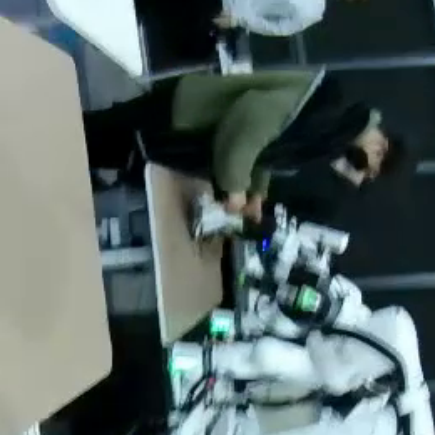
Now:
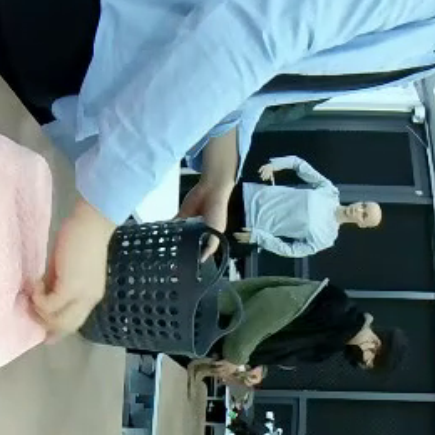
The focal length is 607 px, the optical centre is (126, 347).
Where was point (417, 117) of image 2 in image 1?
out of view
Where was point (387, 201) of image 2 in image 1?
out of view
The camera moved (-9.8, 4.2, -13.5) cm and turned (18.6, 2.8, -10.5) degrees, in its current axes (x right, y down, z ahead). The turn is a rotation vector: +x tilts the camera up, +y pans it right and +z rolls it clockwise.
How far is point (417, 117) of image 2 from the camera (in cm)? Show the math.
Same point in image 1: out of view, so can't triangulate
Estimated depth ≈ 491.7 cm
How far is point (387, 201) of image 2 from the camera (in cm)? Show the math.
Same point in image 1: out of view, so can't triangulate
Estimated depth ≈ 494.1 cm
